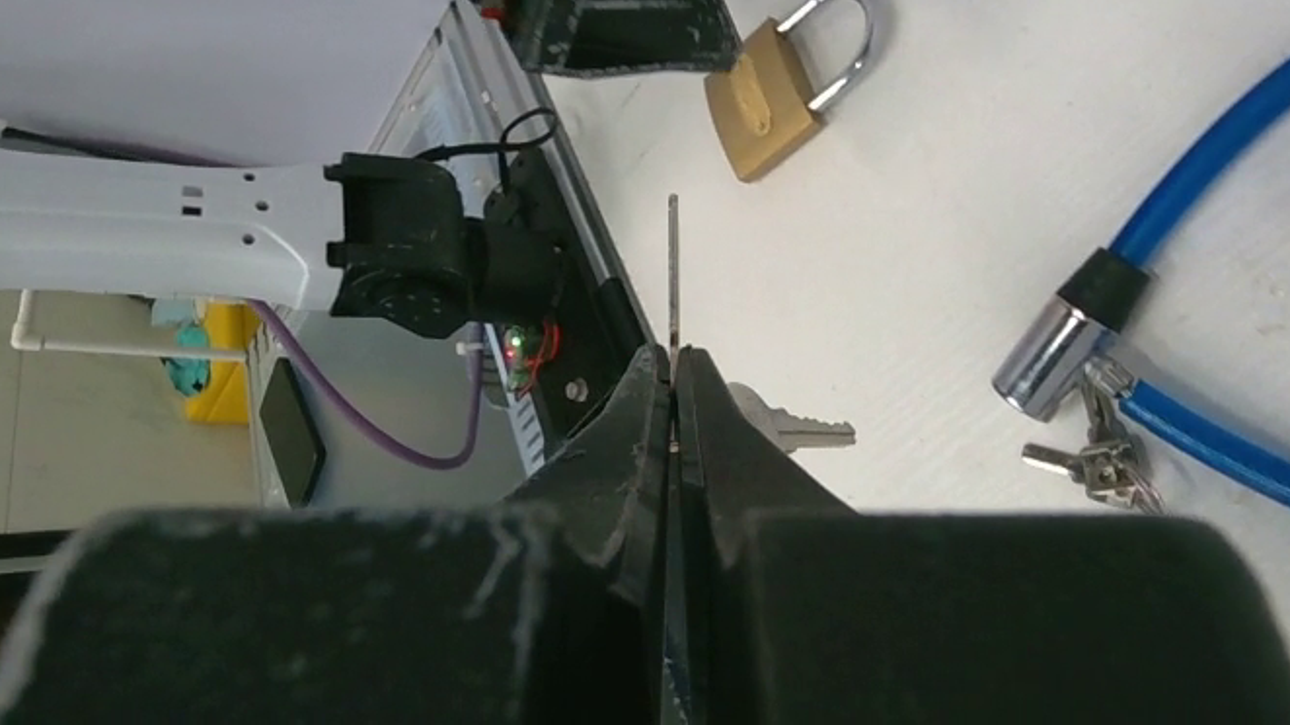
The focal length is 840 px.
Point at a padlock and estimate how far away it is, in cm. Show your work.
Pixel: (766, 106)
Endpoints: (721, 146), (867, 0)
Apparent span = √((867 − 721)² + (146 − 0)²) = 206 px
Physical span ≈ 9.8 cm
Distance from the camera = focal length × physical span ÷ apparent span = 840 × 9.8 ÷ 206 = 40.0 cm
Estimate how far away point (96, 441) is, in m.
2.377
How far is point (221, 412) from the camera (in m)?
2.569
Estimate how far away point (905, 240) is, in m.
0.357
